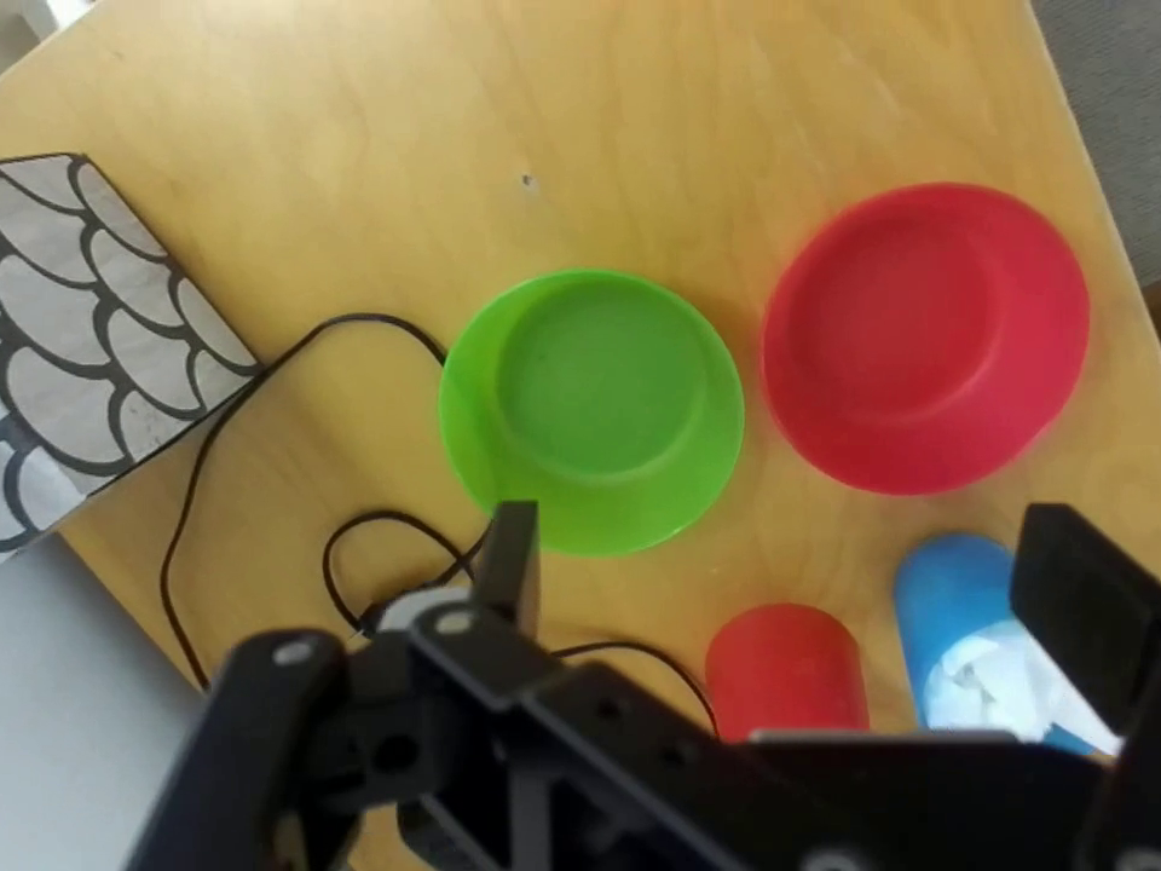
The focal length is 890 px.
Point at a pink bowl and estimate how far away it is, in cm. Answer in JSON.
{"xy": [920, 340], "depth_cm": 37.0}
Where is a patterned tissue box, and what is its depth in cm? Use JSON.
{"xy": [42, 313], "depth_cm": 29.8}
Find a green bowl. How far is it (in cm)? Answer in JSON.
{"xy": [591, 411], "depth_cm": 39.0}
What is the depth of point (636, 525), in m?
0.38
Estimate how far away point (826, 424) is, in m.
0.37
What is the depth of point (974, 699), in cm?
33.5
